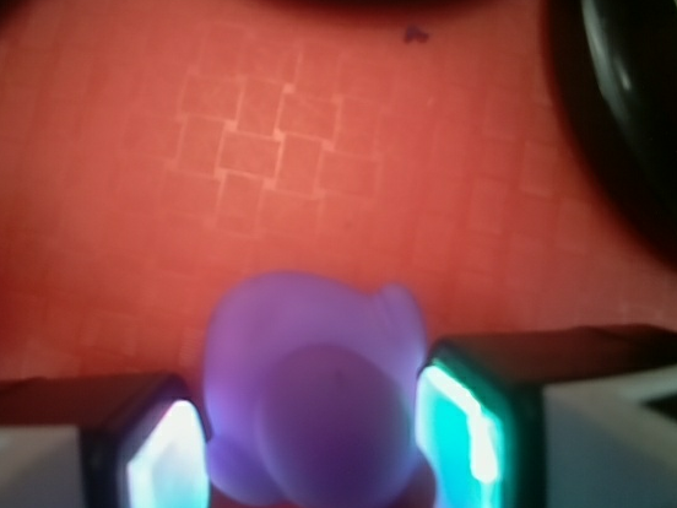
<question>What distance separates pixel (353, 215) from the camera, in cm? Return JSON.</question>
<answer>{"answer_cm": 6.6}</answer>
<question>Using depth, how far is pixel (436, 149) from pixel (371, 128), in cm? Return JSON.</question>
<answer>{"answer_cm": 1.2}</answer>
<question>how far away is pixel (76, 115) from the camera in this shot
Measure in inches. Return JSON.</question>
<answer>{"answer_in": 2.4}</answer>
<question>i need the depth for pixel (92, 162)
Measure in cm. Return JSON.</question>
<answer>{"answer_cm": 6.2}</answer>
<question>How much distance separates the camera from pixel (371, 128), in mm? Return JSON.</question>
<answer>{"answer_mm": 68}</answer>
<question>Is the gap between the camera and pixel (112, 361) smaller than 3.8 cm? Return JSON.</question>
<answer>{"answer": false}</answer>
